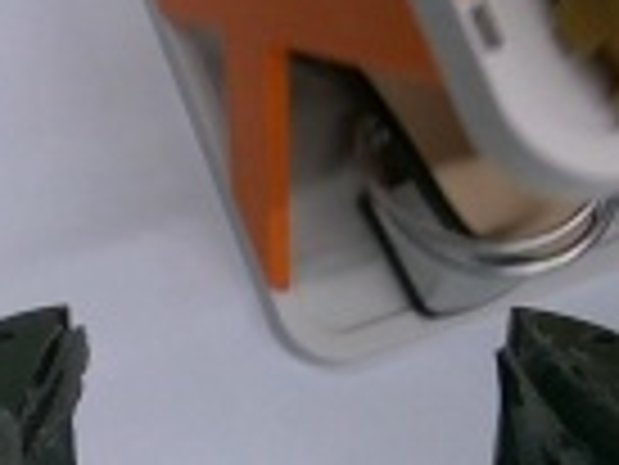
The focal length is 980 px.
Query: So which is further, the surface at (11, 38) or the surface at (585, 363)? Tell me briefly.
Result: Looks like the surface at (11, 38).
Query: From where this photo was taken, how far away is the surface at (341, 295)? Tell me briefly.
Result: 34.8 cm.
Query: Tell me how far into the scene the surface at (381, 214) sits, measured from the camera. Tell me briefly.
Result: I'd estimate 34.6 cm.
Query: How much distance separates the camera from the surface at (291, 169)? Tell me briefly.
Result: 35.9 cm or so.
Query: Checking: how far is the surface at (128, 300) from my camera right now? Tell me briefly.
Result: The camera is 33.4 cm from the surface at (128, 300).
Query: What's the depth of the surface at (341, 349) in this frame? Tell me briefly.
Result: Depth: 33.8 cm.
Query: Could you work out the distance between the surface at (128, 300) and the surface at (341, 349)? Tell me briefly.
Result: 7.5 cm or so.
